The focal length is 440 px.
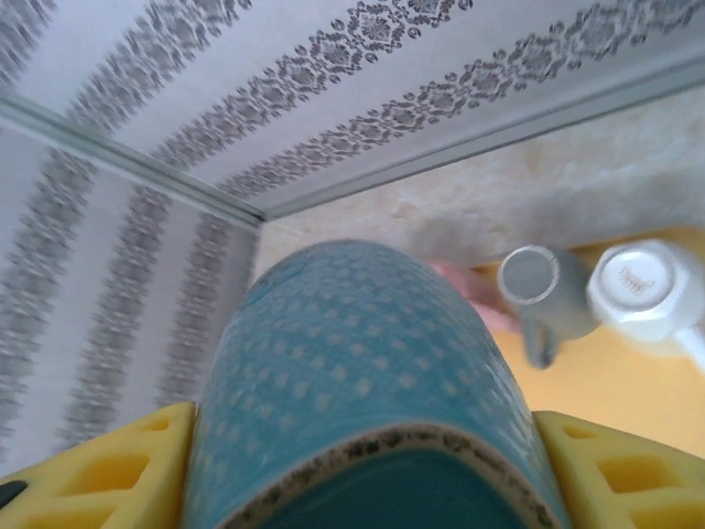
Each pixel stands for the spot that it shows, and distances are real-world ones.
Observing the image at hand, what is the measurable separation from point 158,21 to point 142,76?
0.361ft

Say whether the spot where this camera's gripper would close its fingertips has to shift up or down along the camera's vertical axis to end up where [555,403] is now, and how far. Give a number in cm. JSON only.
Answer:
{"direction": "down", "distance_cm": 9.6}

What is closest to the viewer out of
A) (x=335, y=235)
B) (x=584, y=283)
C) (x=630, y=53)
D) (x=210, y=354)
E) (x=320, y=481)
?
(x=320, y=481)

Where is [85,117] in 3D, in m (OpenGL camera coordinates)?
(-0.419, 0.238, -0.672)

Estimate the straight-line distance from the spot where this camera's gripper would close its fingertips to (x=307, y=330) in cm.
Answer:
2.8

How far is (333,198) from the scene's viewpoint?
2.509ft

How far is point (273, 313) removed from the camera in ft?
0.297

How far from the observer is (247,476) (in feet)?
0.203

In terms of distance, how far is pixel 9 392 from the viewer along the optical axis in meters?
0.612

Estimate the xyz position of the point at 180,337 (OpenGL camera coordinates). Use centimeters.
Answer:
(-32.2, -12.8, -80.6)

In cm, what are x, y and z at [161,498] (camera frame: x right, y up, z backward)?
(-2.9, -3.5, -6.6)

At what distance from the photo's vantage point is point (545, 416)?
86 millimetres

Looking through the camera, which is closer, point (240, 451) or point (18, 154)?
point (240, 451)

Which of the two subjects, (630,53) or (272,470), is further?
(630,53)

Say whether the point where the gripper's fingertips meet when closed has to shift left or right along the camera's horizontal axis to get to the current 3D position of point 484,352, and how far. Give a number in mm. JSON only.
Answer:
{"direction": "right", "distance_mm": 26}

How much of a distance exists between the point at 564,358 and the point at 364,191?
408 mm

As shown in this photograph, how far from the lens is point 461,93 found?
532mm

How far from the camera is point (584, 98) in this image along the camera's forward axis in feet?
1.627

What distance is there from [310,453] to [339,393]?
10mm

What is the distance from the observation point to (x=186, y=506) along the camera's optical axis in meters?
0.067

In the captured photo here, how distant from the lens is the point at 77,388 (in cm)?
67.5

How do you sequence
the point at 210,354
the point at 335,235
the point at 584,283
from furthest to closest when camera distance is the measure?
the point at 210,354 → the point at 335,235 → the point at 584,283

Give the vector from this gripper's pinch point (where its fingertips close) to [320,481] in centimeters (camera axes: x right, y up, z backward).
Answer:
(-0.5, 0.6, 3.3)

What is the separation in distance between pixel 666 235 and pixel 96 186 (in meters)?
0.802

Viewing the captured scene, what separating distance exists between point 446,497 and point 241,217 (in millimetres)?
898

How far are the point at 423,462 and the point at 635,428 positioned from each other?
400 millimetres

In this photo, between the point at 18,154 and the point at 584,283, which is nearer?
the point at 584,283
